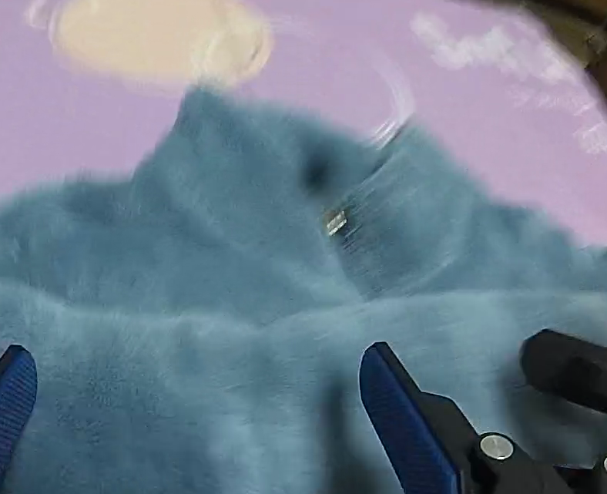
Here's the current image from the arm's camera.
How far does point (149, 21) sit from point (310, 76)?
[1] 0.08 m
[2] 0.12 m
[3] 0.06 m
[2] 0.12 m
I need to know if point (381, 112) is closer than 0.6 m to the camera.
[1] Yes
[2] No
[1] Yes
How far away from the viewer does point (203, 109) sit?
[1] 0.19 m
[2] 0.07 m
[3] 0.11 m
[1] 0.19 m
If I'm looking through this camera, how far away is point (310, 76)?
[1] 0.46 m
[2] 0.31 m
[2] 0.31 m
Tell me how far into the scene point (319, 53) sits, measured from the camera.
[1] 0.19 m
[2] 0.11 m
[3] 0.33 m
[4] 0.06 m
[3] 0.33 m
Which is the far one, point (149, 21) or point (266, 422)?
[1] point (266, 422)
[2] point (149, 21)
[2] point (149, 21)
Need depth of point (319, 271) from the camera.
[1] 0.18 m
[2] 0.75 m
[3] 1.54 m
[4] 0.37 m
[1] 0.18 m
